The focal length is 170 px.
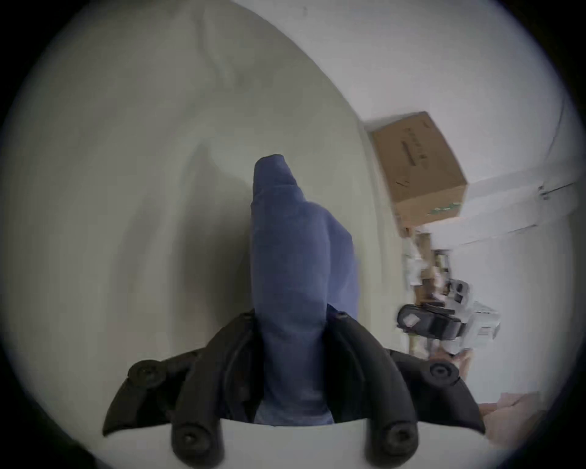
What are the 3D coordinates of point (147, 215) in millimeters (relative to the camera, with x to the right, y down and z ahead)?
(-98, -14, 90)

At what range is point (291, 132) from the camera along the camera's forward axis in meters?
0.240

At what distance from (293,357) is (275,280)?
0.138ft

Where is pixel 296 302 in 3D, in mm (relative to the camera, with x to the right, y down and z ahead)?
(2, 34, 83)

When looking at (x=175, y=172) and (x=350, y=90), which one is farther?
(x=350, y=90)

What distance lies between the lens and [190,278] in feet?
0.349

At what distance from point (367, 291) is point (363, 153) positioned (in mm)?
534

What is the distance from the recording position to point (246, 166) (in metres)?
0.163

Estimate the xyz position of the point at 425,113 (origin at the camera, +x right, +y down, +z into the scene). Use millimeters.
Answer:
(923, -853, 775)

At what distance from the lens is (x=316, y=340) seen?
79 mm

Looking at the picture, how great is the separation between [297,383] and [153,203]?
5.58 inches

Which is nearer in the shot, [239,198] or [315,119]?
[239,198]

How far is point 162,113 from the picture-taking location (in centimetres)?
9.8

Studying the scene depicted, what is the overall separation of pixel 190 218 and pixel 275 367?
4.47 inches

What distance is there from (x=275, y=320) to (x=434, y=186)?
1076 mm

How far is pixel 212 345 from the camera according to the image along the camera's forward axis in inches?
2.45

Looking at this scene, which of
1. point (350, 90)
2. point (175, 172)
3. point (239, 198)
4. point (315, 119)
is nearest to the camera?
point (175, 172)

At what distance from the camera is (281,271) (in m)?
0.087

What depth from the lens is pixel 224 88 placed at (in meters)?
0.154

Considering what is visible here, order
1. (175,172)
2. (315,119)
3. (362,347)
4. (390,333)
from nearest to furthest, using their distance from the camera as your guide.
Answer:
(362,347) < (175,172) < (315,119) < (390,333)

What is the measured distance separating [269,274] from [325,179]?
240 millimetres

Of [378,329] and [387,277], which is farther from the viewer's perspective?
[387,277]

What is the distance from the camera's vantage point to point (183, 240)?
0.355 ft
